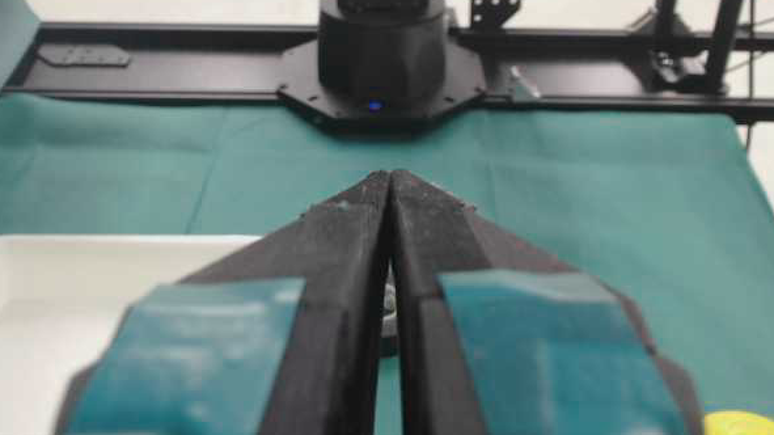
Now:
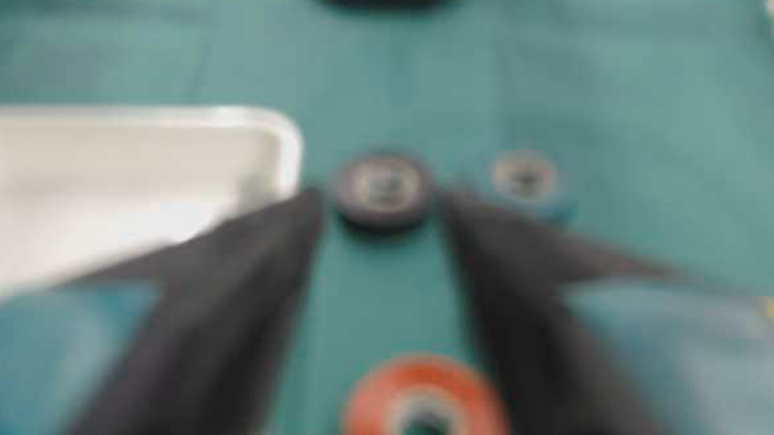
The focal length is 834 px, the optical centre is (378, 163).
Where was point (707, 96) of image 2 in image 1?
[685, 219]
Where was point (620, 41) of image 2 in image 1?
[600, 168]
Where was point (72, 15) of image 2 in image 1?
[79, 148]
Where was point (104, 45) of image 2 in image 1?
[108, 176]
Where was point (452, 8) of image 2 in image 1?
[440, 139]
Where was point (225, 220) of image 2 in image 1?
moved
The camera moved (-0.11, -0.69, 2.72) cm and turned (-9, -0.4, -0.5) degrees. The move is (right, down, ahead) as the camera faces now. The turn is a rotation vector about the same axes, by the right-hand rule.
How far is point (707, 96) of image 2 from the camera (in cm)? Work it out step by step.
Match in image 1: (685, 219)
Lens distortion: small
Corrected for the turn = (685, 219) rotated by (9, 0.4, 0.5) degrees = (692, 90)
Shift in x = 692 − 707 = -15 px
Pixels from centre = 692 − 378 = 314 px
Depth = (focal length × move right − pixels from centre × move ahead) ÷ shift = (834 × (-0.11) − 314 × 2.72) ÷ (-15) = (-91.74 − 854.08) ÷ (-15) = -945.82 ÷ (-15) = 63.1 cm
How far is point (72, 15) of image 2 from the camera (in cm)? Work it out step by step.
Match in image 1: (79, 148)
Lens distortion: small
Corrected for the turn = (79, 148) rotated by (9, 0.4, 0.5) degrees = (82, 13)
Shift in x = 82 − 72 = 10 px
Pixels from centre = 82 − 378 = -296 px
Depth = (focal length × move right − pixels from centre × move ahead) ÷ shift = (834 × (-0.11) − (-296) × 2.72) ÷ 10 = (-91.74 − (-805.12)) ÷ 10 = 713.38 ÷ 10 = 71.3 cm
